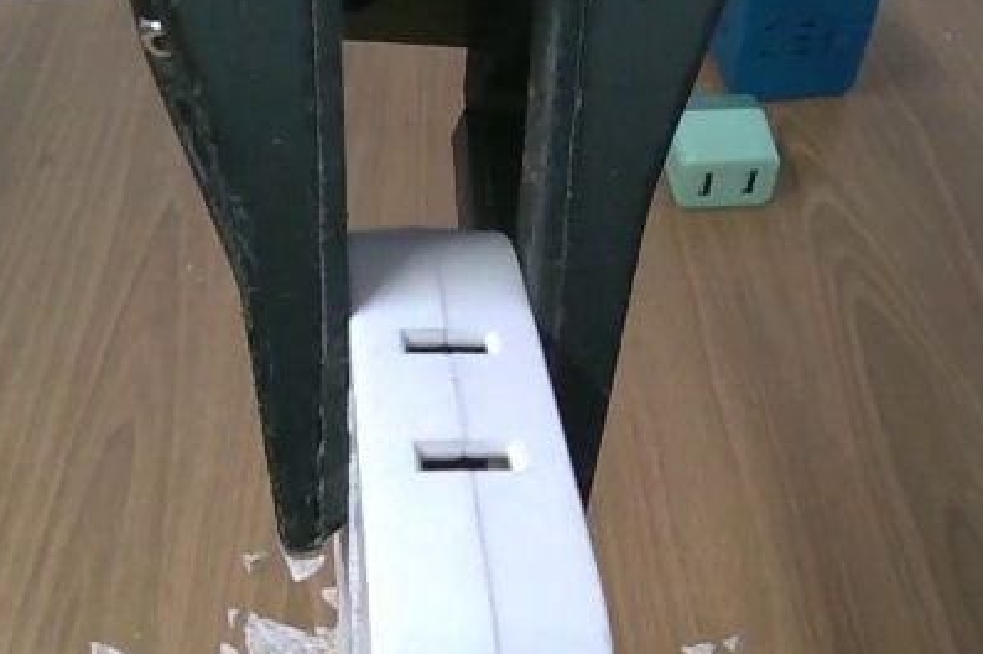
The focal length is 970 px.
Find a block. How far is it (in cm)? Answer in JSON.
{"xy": [726, 152], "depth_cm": 38.9}
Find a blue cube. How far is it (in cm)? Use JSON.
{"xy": [791, 35], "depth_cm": 42.7}
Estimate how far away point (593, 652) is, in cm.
6.6
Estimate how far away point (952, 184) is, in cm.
41.0
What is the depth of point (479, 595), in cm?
6.7
